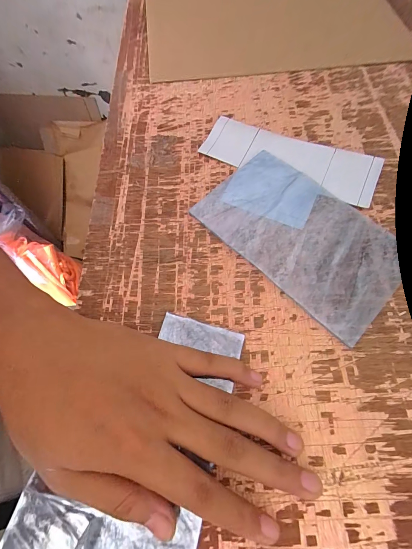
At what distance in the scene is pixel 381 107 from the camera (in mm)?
318

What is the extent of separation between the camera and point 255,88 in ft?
1.082

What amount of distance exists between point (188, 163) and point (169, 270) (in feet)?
0.394

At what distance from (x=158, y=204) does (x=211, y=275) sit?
0.289 ft

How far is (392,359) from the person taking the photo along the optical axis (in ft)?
0.655

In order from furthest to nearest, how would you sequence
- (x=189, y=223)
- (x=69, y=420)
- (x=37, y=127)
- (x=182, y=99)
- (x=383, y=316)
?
(x=37, y=127) > (x=182, y=99) > (x=189, y=223) > (x=383, y=316) > (x=69, y=420)

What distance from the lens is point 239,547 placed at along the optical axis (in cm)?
15.7

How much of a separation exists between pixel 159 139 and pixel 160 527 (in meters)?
0.316

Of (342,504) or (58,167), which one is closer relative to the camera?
(342,504)

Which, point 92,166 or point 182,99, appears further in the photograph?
point 92,166

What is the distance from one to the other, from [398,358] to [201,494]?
15.9 cm

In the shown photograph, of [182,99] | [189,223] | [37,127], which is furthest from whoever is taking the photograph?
[37,127]

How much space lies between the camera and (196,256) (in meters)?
0.237

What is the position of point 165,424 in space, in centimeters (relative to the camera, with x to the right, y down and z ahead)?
(-2.3, 8.4, 15.7)

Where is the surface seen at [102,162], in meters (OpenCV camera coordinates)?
(-0.105, -0.114, 0.286)

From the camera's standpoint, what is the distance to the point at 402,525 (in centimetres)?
16.0

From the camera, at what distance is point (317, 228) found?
0.800 feet

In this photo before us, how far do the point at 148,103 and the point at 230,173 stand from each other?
0.141 m

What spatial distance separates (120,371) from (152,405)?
2.7cm

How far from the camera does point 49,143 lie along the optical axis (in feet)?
3.683

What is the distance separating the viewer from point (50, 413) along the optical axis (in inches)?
5.70

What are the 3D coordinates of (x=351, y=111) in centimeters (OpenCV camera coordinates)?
(16.3, -18.3, 31.3)

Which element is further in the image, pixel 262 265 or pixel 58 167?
pixel 58 167
